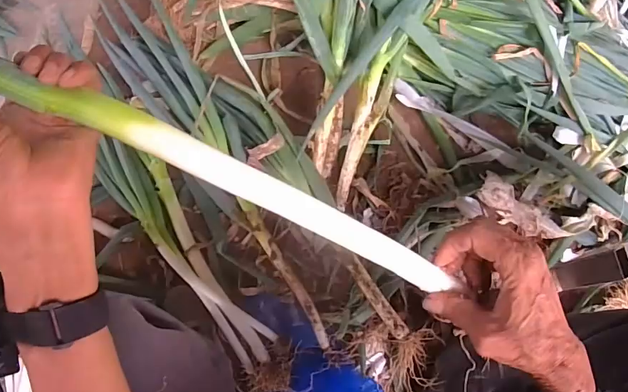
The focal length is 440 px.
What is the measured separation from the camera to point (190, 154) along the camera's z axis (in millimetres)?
266

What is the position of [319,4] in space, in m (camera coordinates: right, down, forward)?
(0.014, -0.342, 0.729)

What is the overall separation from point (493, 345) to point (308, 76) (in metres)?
0.727

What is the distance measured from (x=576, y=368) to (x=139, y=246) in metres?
0.727

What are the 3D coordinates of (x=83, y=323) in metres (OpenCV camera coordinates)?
(-0.133, 0.071, 0.220)

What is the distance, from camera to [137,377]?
10.60 inches

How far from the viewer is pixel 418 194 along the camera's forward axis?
818 millimetres

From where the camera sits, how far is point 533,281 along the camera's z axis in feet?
0.918

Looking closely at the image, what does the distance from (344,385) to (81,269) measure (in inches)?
21.39

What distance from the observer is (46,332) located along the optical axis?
0.206 m

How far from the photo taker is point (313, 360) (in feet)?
2.262

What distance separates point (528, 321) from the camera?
27.6 cm

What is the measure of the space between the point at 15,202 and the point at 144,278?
0.623 meters

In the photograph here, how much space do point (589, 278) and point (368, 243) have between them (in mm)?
426

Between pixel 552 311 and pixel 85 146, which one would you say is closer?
pixel 85 146

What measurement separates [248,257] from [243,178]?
1.697 ft

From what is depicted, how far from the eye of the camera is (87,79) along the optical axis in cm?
24.0

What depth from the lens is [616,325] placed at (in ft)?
1.242

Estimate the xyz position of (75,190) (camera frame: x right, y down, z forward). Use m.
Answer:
(-0.133, -0.006, 0.221)
